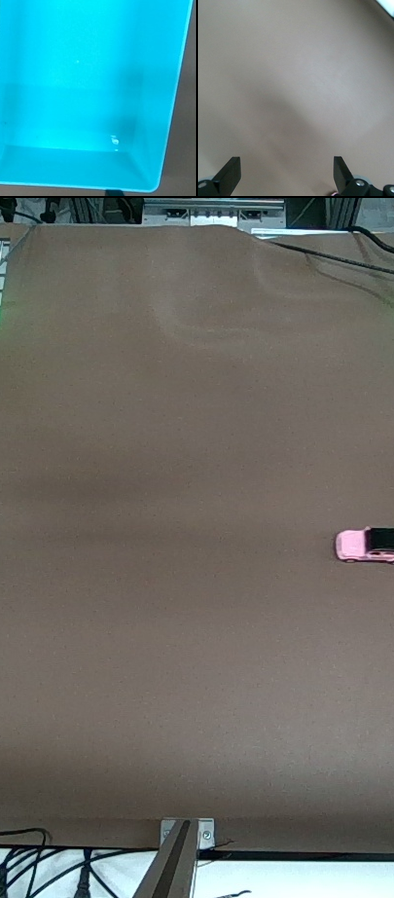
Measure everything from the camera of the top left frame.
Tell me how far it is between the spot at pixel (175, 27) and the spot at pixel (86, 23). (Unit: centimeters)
The vector from the spot at pixel (175, 27) to the spot at pixel (86, 23) has a length of 12.9cm.
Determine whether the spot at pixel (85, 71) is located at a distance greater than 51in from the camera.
no
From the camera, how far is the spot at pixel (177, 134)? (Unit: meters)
The distance between the lens and the spot at pixel (177, 134) is 0.582m.
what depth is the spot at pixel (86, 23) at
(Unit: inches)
Looking through the camera, the spot at pixel (86, 23) is about 19.8in away.
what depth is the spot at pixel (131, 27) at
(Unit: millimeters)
From where the picture was taken, the spot at pixel (131, 27) is about 517mm away.
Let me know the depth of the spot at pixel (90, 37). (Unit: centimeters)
Along the camera's viewing axis, the spot at pixel (90, 37) is 51.0cm out.
